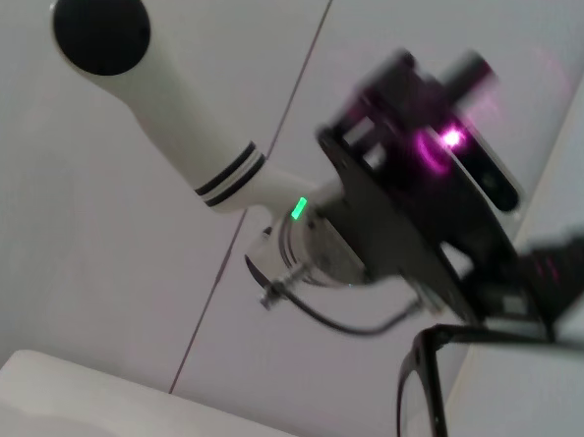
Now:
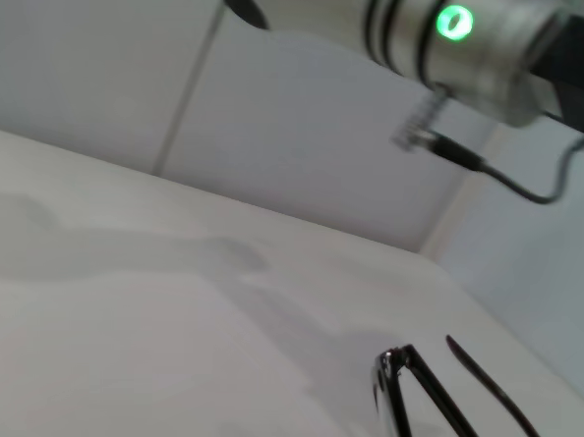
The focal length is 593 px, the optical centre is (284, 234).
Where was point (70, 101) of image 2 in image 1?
[108, 329]
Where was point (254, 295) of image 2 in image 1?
out of view
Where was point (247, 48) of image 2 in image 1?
[244, 290]
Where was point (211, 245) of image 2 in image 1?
out of view
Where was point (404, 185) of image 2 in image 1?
[386, 406]
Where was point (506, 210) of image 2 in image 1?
[478, 431]
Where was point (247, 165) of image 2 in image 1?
[244, 382]
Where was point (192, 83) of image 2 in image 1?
[201, 316]
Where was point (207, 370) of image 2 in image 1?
out of view
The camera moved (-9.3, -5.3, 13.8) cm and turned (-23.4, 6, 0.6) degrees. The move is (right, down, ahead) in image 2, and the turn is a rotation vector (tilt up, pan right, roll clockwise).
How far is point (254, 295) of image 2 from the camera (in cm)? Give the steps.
In image 1: out of view, so can't triangulate
Depth: about 46.7 cm
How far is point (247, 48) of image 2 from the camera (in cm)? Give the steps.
In image 1: (244, 290)
Lens distortion: small
Without the rotation = (244, 290) rotated by (23.4, -6, -0.6) degrees = (176, 41)
Parallax in x = 176 - 247 = -71 px
Pixels from centre = 176 - 284 = -108 px
Depth = (focal length * move right - pixels from centre * move ahead) / parallax = (593 * (-9.3) - (-108) * 13.8) / (-71) = (-5514.9 - (-1490.4)) / (-71) = -4024.5 / (-71) = 56.7 cm
